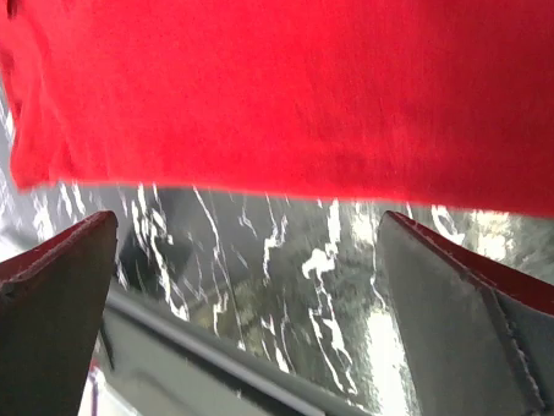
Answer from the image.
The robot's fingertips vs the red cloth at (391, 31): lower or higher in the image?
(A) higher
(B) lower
B
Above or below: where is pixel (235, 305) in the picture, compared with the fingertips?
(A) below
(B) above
A
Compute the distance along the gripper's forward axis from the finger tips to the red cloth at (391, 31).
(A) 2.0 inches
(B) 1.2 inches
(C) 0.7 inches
A
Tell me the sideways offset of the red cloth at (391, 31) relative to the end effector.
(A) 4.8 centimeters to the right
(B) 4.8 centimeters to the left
A
